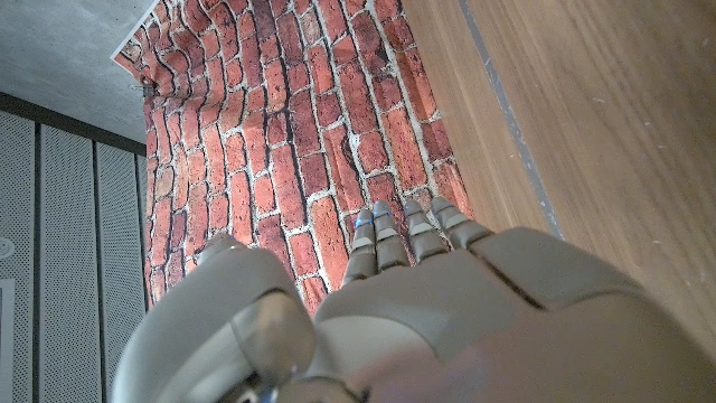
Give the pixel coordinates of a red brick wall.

(x=280, y=146)

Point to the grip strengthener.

No grip strengthener in view, so I can't say.

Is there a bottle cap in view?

No.

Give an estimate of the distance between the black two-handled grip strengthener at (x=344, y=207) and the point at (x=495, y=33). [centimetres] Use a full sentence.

The camera can't see the black two-handled grip strengthener from here.

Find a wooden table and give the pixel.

(x=592, y=123)

